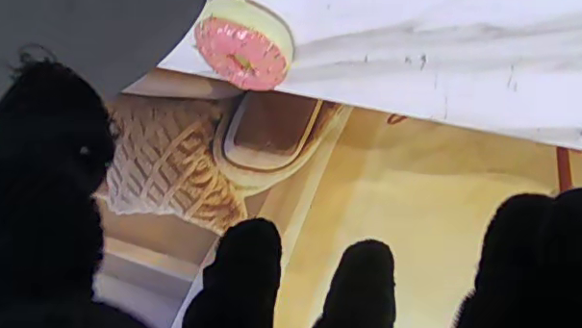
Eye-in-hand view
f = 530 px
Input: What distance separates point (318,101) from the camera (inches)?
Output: Roughly 24.6 inches.
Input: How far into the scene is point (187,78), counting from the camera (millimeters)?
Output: It's 667 millimeters away.
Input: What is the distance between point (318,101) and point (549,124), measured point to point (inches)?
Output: It's about 10.5 inches.
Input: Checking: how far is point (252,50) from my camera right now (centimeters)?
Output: Point (252,50) sits about 40.8 centimeters away.
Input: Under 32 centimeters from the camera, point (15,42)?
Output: yes
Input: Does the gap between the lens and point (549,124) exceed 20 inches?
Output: no
